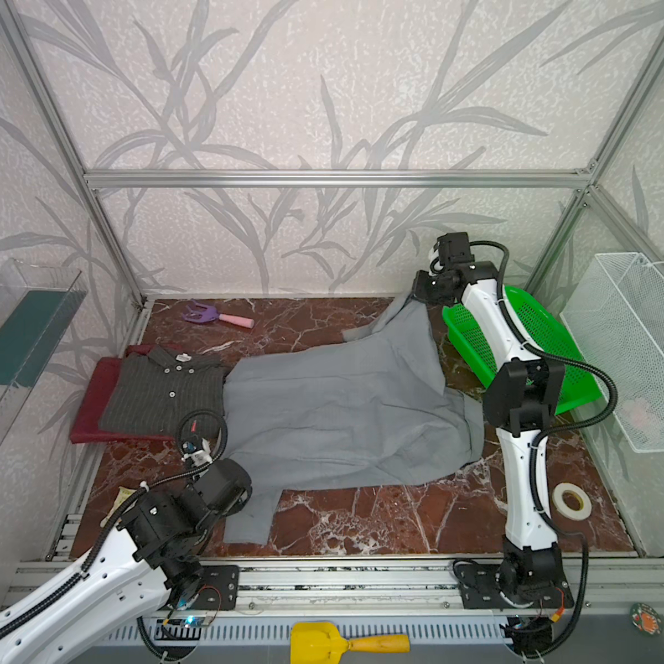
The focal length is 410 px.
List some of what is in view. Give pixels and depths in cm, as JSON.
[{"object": "purple pink toy rake", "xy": [202, 314], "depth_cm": 121.3}, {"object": "maroon folded shirt", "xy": [98, 385], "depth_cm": 102.1}, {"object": "dark striped folded shirt", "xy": [159, 389], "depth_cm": 96.7}, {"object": "round green red badge", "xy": [646, 618], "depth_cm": 72.2}]
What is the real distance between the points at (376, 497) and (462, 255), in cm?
53.7
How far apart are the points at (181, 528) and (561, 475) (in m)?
0.815
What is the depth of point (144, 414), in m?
0.915
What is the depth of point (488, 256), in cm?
119.2
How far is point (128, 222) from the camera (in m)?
1.076
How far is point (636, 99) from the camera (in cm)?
82.7
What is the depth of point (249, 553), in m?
0.799
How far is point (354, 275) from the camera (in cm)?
124.2
